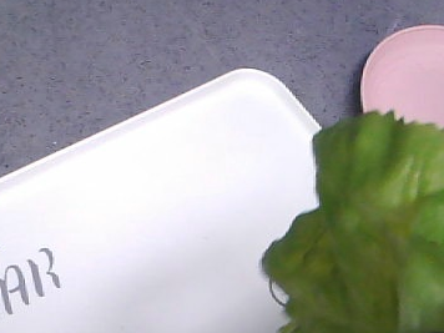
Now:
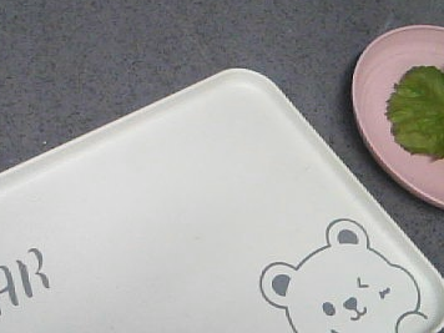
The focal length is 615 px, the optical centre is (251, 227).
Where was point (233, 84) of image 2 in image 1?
[243, 84]
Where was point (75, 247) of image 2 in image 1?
[85, 247]
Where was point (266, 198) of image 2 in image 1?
[275, 198]
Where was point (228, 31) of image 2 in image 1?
[237, 31]
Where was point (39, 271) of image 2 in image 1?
[50, 270]
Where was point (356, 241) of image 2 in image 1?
hidden
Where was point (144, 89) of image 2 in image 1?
[153, 89]
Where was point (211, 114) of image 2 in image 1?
[220, 114]
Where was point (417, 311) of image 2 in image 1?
hidden
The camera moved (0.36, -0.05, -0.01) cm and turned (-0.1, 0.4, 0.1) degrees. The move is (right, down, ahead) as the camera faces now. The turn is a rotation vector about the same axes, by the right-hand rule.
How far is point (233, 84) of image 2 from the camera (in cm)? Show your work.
Match in image 1: (243, 84)
Lens distortion: small
With the camera's turn undone = (243, 84) rotated by (0.1, -0.4, -0.1) degrees = (238, 83)
Shift in x = 238 - 233 = 5 px, too small to triangulate
Depth by eye ~ 51.4 cm
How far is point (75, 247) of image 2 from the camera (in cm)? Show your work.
Match in image 1: (85, 247)
Lens distortion: small
With the camera's turn undone = (85, 247) rotated by (0.1, -0.4, -0.1) degrees = (80, 246)
Shift in x = 80 - 75 = 5 px, too small to triangulate
Depth by eye ~ 42.0 cm
